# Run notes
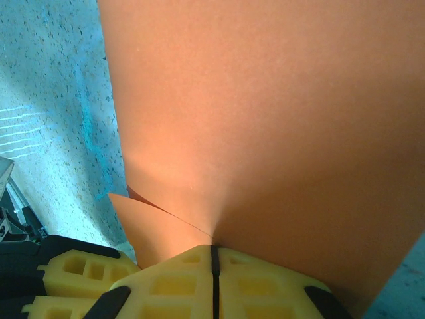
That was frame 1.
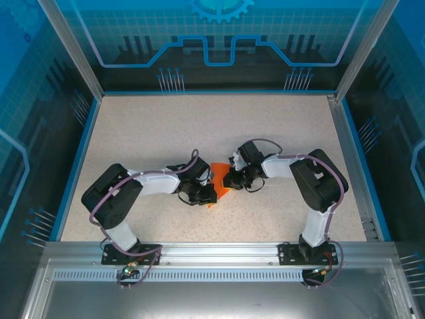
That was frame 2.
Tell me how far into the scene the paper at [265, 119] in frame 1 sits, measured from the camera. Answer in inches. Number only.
2.4
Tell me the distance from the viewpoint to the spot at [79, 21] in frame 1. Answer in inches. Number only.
4.4
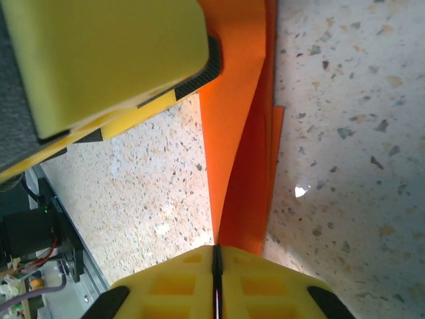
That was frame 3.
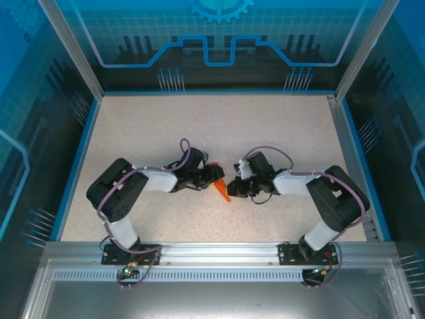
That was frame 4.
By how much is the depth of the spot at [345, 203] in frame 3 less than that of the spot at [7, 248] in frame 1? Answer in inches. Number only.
1.6
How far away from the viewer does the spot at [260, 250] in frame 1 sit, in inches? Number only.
3.0
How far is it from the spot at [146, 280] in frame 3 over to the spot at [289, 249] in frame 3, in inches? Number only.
2.2
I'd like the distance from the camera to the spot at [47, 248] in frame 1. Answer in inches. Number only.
5.1
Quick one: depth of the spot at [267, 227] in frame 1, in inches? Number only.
2.8
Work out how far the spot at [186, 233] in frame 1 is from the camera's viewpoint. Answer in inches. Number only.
4.0
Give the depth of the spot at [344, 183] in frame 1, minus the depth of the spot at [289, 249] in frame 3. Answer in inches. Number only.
-1.8
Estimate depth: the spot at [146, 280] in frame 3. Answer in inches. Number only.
2.6
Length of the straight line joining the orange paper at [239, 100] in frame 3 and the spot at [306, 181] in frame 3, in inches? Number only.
1.5
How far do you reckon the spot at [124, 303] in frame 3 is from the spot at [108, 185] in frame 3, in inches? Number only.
7.4
